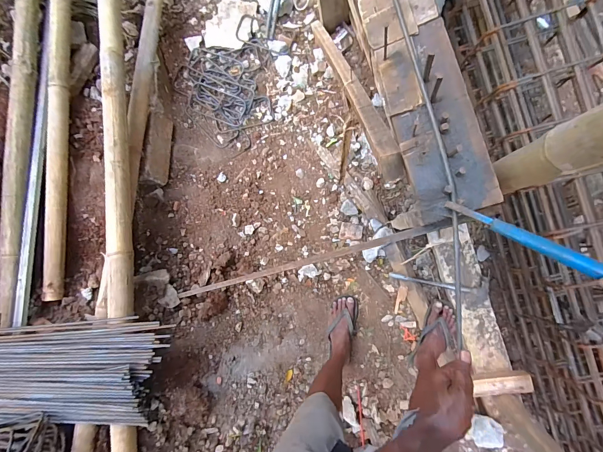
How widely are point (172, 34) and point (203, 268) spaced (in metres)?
0.97

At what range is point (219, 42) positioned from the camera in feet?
4.27

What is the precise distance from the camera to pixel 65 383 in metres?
0.94

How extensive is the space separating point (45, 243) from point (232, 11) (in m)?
1.12

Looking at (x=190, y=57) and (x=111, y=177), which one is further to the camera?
(x=190, y=57)

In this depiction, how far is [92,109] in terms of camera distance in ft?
3.85

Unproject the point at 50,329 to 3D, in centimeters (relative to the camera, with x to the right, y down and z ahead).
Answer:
(-82.5, 33.9, 103.8)

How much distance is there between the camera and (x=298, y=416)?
720mm

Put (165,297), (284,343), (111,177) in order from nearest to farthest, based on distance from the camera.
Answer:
(111,177) → (165,297) → (284,343)

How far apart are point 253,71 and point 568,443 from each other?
1.63 m

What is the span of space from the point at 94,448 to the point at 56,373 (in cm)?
24.6

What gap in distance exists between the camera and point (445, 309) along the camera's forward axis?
1.11 metres

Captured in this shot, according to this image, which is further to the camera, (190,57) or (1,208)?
(190,57)

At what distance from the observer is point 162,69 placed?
1.27 m

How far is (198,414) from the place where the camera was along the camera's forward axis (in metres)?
1.06

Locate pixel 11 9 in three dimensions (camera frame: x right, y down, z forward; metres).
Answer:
(-1.009, -0.756, 1.100)

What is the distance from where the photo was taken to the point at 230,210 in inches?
48.40

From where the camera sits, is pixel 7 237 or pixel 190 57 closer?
pixel 7 237

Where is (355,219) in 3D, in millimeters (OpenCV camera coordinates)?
(209, -25, 1208)

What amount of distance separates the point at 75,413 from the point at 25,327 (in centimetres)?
32.4

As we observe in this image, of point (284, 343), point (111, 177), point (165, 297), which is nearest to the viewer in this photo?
point (111, 177)

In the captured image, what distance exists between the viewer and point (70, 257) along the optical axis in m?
1.10

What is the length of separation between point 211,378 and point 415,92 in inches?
43.25
